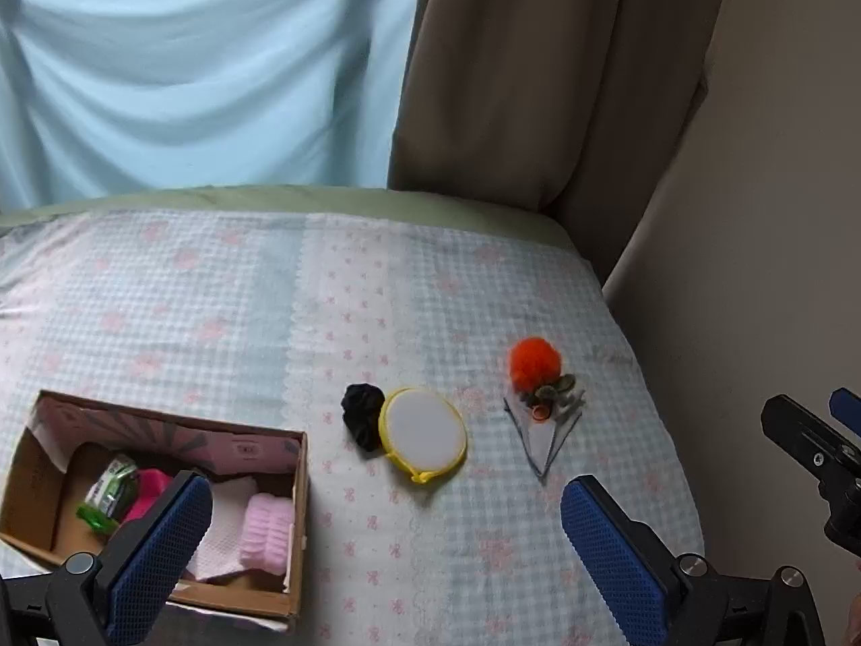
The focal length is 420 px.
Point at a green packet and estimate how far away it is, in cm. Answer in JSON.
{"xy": [109, 492], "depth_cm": 34.2}
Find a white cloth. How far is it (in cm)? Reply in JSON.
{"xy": [227, 526], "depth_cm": 38.3}
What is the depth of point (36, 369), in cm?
45.8
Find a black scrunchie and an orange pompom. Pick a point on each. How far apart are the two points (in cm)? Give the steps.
Black scrunchie: at (363, 411), depth ≈ 46.5 cm
Orange pompom: at (533, 363), depth ≈ 50.9 cm
Offset in the image plane ≈ 22.0 cm
Depth offset = 50.9 - 46.5 = 4.4 cm
Total distance = sqrt(offset in the image plane^2 + depth offset^2) = sqrt(22.0^2 + 4.4^2) = 22.4 cm
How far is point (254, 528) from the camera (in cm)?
36.0
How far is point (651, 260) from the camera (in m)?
0.755
